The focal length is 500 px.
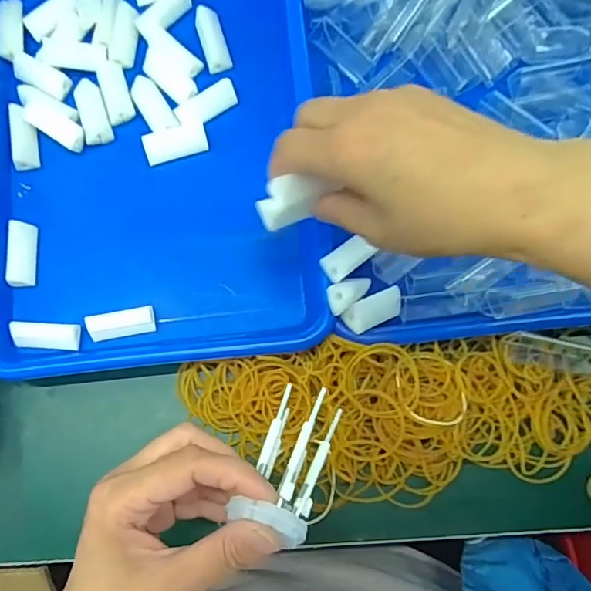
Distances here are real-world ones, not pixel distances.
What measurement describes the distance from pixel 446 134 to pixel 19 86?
33.1cm

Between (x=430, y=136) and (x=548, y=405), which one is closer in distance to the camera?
(x=430, y=136)

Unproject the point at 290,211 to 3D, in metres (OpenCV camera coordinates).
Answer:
(-0.005, -0.043, 0.285)

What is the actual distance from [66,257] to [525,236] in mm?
302

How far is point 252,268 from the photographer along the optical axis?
0.367 metres

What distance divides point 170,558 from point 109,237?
0.830 feet

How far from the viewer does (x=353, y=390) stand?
327mm

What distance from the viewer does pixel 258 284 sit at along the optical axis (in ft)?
1.188

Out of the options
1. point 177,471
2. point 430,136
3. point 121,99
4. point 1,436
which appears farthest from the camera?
point 121,99

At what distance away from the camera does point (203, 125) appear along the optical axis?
38.8 cm

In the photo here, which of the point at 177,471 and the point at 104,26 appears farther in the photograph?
the point at 104,26

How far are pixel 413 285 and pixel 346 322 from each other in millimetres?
59

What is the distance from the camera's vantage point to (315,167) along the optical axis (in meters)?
0.261

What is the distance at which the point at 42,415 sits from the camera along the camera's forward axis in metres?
0.328

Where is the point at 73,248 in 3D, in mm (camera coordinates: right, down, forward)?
(-168, -34, 370)

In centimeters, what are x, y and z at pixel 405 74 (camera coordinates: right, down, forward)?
(7.6, -15.7, 41.2)

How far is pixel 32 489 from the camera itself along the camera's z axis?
31.5 centimetres

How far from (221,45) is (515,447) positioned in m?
0.356

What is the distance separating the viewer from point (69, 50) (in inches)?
15.84

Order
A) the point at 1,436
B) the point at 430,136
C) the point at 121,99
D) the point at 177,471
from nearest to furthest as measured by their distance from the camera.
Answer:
the point at 177,471 < the point at 430,136 < the point at 1,436 < the point at 121,99

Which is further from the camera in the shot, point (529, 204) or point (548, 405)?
point (548, 405)

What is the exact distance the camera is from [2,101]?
0.382 metres

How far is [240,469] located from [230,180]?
0.238 metres
